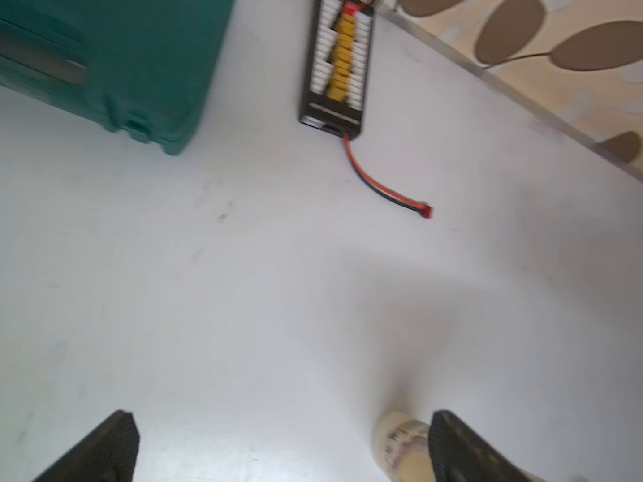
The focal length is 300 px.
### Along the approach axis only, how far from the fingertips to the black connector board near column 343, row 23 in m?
0.305m

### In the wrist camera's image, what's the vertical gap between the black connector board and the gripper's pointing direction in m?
up: 0.147m

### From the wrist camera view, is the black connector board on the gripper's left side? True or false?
false

